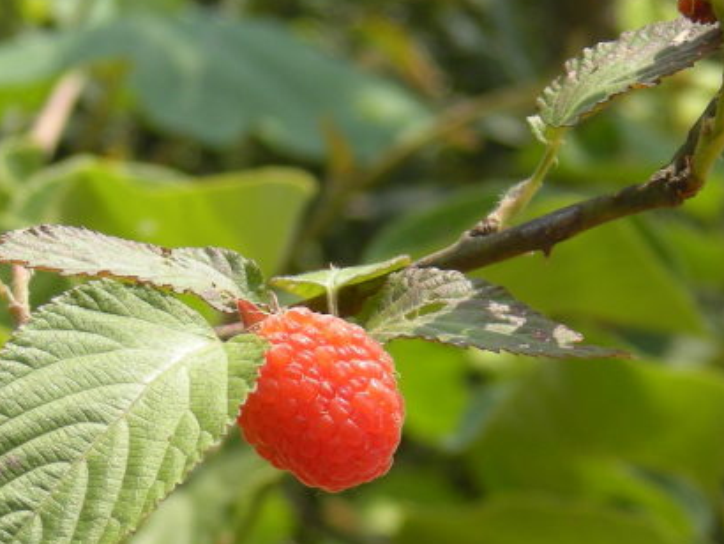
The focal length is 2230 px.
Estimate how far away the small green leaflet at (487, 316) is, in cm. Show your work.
Opposite edges: (360, 324), (613, 349)
True size ≈ 2.0 cm
Apparent size = sqrt((613 - 360)^2 + (349 - 324)^2) = 254 px
Depth = focal length * true size / apparent size = 2230 * 2.0 / 254 = 17.6 cm
